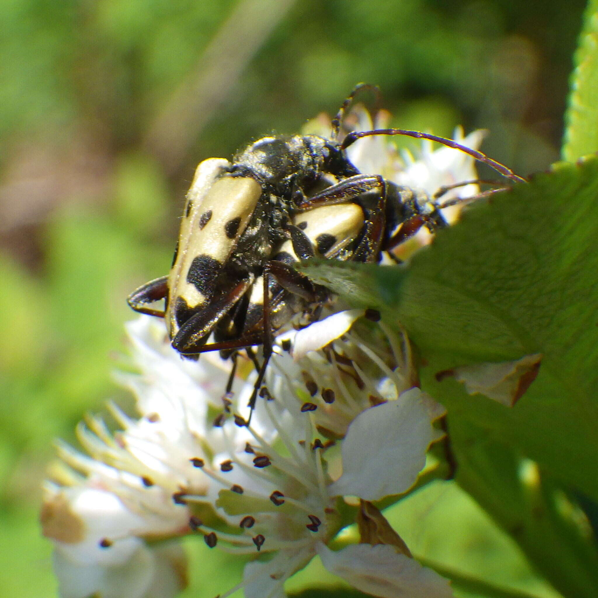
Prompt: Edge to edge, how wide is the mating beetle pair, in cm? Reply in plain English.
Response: roughly 0.7 cm

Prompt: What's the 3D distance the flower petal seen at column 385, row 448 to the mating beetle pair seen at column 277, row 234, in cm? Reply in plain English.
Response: It comes to 1.2 cm.

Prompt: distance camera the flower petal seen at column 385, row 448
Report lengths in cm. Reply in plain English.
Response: About 3.5 cm.

